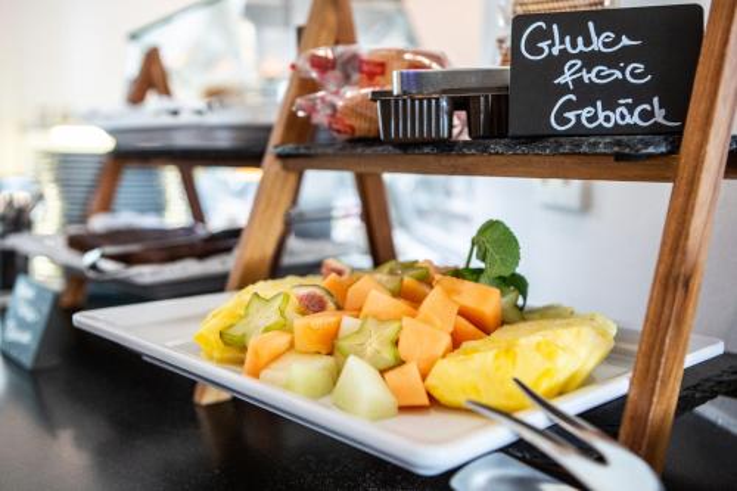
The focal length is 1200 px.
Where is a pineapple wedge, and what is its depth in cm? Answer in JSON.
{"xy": [524, 360], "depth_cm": 68.2}
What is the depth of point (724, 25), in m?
0.65
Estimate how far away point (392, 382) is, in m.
0.71
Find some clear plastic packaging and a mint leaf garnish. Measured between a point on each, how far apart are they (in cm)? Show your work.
Clear plastic packaging: pixel (354, 84), depth ≈ 98.4 cm
Mint leaf garnish: pixel (496, 248), depth ≈ 80.1 cm
Difference in the image plane ≈ 16.5 cm
Depth difference = 98.4 - 80.1 = 18.3 cm
Total distance = √(difference in the image plane² + depth difference²) = √(16.5² + 18.3²) = 24.6 cm
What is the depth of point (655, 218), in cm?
100.2
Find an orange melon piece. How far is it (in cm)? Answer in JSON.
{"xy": [473, 301], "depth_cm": 77.5}
